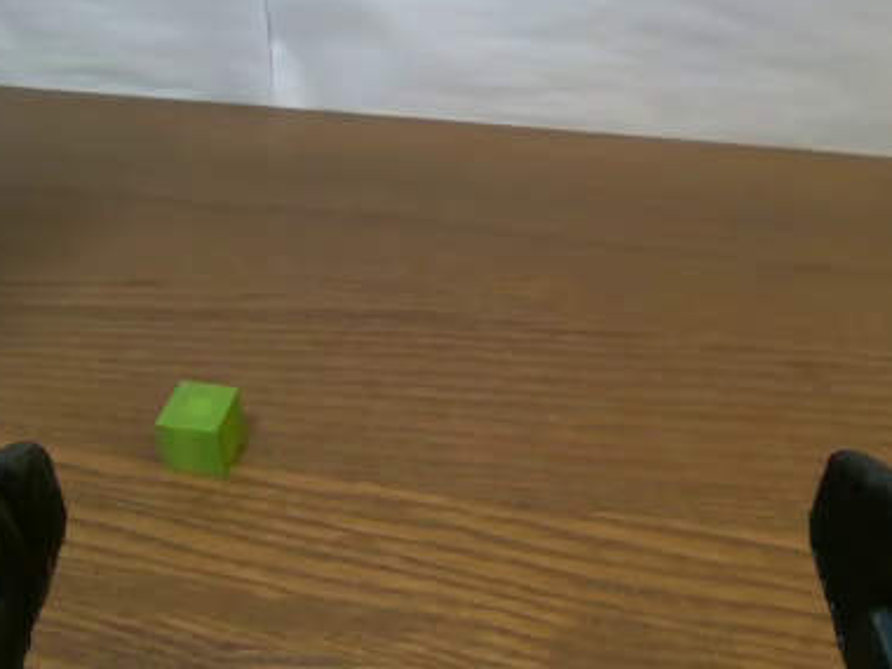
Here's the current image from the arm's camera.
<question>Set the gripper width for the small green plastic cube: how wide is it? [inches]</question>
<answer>1.3 in</answer>
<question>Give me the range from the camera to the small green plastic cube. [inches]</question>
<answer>12.0 in</answer>
